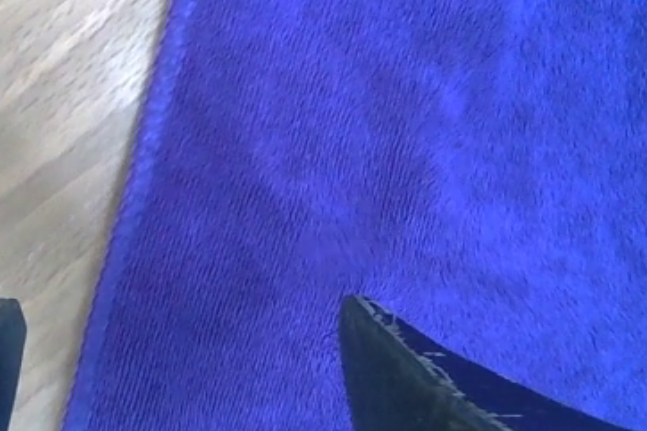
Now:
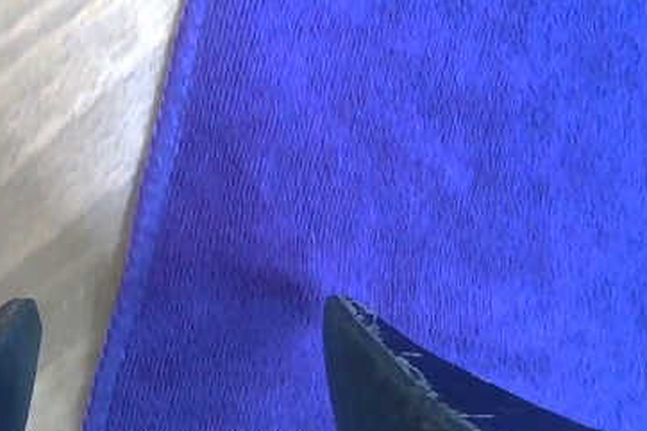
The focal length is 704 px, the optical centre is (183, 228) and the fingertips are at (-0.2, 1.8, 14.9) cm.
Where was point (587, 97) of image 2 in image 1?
[572, 30]
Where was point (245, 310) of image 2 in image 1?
[240, 223]
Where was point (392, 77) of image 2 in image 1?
[386, 5]
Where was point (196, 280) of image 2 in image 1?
[195, 193]
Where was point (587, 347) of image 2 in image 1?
[566, 274]
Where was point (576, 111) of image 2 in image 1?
[561, 43]
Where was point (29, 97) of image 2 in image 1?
[41, 17]
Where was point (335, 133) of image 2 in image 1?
[330, 57]
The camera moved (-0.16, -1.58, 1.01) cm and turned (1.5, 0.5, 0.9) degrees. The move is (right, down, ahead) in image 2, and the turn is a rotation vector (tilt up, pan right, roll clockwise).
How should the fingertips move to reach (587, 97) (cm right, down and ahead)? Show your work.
Match in image 1: (572, 30)
Lens distortion: small
With the camera's turn undone = (572, 30) rotated by (-1.5, -0.5, -0.9) degrees = (558, 45)
Disparity in y = 45 - 97 = -52 px
Pixels from centre = 45 - 228 = -183 px
Depth = (focal length × move down - pixels from centre × move ahead) / disparity = (704 × (-1.58) - (-183) × 1.01) / (-52) = (-1112.32 - (-184.83)) / (-52) = -927.49 / (-52) = 17.8 cm
Right of the camera = (x - centre x) × depth / focal length = (587 - 183) × 17.8 / 704 = 10.2 cm
Down from the camera = (y - centre y) × depth / focal length = (97 - 228) × 17.8 / 704 = -3.3 cm
From the fingertips = (right, down, depth) - fingertips = (10.2, -3.3, 17.8) - (-0.2, 1.8, 14.9) = (10.4, -5.1, 2.9) cm
Between the fingers? no
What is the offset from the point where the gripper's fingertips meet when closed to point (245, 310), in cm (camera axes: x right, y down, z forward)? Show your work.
Match in image 1: (240, 223)
Lens distortion: small
With the camera's turn undone = (240, 223) rotated by (-1.5, -0.5, -0.9) degrees = (234, 241)
Disparity in y = 241 - 310 = -69 px
Pixels from centre = 241 - 228 = 13 px
Depth = (focal length × move down - pixels from centre × move ahead) / disparity = (704 × (-1.58) - 13 × 1.01) / (-69) = (-1112.32 - 13.13) / (-69) = -1125.45 / (-69) = 16.3 cm
Right of the camera = (x - centre x) × depth / focal length = (245 - 183) × 16.3 / 704 = 1.4 cm
Down from the camera = (y - centre y) × depth / focal length = (310 - 228) × 16.3 / 704 = 1.9 cm
From the fingertips = (right, down, depth) - fingertips = (1.4, 1.9, 16.3) - (-0.2, 1.8, 14.9) = (1.6, 0.1, 1.4) cm
Between the fingers? maybe
